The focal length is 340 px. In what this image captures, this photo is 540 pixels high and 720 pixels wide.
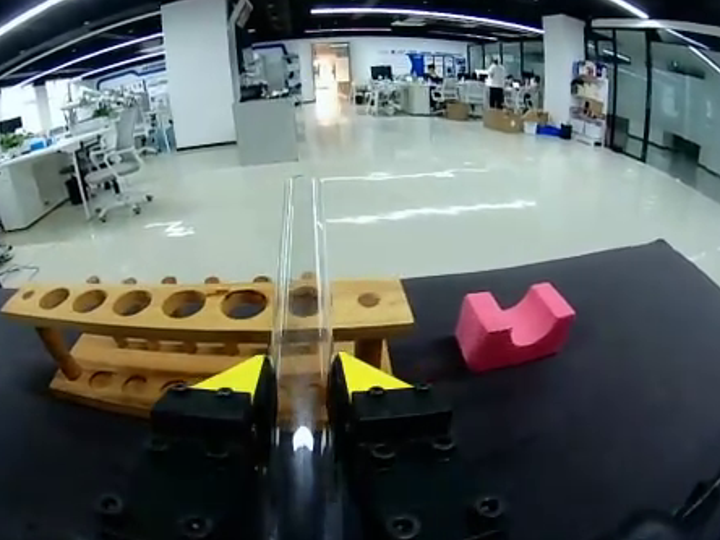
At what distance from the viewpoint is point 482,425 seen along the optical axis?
18.5 cm

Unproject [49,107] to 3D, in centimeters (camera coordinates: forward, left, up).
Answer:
(354.6, 526.7, 268.3)

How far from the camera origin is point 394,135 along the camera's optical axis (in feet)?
14.982

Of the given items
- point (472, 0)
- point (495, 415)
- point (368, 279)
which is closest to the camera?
point (368, 279)

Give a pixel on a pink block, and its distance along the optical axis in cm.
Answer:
(513,328), 22.7 cm

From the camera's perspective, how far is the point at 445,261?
1.956 m

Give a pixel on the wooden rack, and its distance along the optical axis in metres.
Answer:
(138, 317), 0.136 metres

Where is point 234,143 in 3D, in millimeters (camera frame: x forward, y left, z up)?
(4421, 1771, 1799)

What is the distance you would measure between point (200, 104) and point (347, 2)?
9.997ft

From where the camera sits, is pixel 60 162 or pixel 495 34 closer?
pixel 60 162

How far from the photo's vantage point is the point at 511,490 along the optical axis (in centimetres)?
14.5

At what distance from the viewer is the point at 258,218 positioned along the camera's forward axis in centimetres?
240.5

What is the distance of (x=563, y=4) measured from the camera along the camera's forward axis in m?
3.717

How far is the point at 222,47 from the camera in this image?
3.656 meters

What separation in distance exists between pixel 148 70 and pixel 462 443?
20.535 ft

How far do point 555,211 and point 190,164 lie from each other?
4.007m

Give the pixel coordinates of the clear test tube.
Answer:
(302,261)

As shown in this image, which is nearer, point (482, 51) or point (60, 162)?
point (60, 162)

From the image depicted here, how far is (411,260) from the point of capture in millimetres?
1964

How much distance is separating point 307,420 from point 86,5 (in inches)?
208.34
